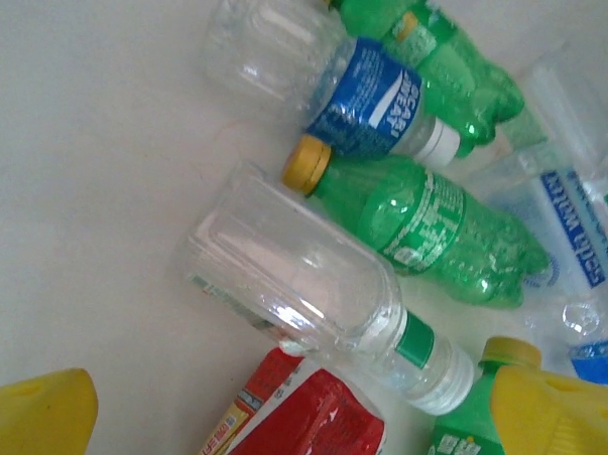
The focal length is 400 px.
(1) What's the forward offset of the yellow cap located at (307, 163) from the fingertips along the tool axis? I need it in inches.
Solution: 5.2 inches
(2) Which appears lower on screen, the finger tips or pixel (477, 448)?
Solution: pixel (477, 448)
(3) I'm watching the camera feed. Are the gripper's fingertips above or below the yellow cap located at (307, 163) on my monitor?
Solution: below
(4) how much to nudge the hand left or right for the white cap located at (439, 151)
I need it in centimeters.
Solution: 9.1 centimeters to the right
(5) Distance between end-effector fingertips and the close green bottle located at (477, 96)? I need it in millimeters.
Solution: 234 millimeters
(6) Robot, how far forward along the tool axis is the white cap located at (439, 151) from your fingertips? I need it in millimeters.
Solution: 173 millimeters
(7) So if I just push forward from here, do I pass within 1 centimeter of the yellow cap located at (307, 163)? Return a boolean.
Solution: false
